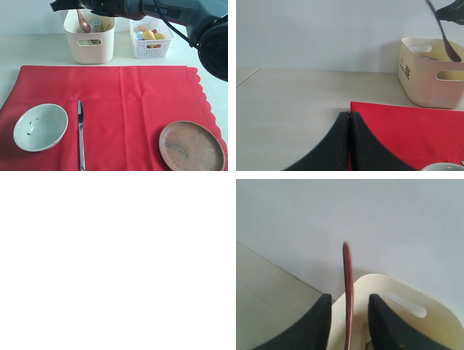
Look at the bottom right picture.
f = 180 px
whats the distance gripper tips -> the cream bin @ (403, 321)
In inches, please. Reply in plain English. The cream bin @ (403, 321) lies roughly 1.7 inches from the fingertips.
